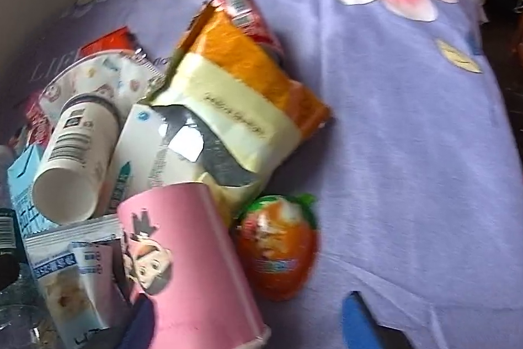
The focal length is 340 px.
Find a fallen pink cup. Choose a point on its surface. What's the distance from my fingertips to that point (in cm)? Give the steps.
Where the fingertips would meet: at (250, 307), depth: about 12.9 cm
Fallen pink cup: at (188, 277), depth: about 14.5 cm
Forward = object depth - fingertip depth = 14.5 - 12.9 = 1.6 cm
Right of the fingertips: about -2.7 cm
Down from the fingertips: about -0.9 cm
Straight-line distance = sqrt(forward^2 + right^2 + down^2) = sqrt(1.6^2 + (-2.7)^2 + (-0.9)^2) = 3.3 cm
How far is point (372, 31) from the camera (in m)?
0.269
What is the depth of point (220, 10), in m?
0.202
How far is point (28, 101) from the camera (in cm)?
32.5
